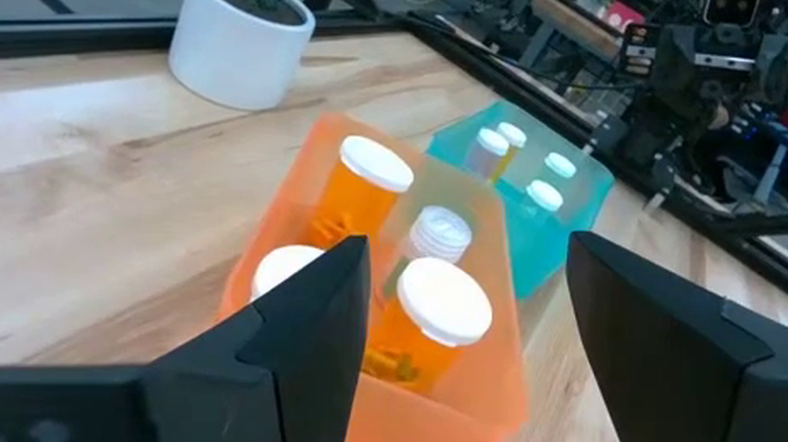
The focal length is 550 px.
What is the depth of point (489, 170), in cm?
43.6
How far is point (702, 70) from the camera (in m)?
0.520
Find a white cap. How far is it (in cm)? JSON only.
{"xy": [370, 158], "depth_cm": 29.1}
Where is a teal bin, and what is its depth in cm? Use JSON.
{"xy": [540, 230], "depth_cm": 39.4}
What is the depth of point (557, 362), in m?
0.362
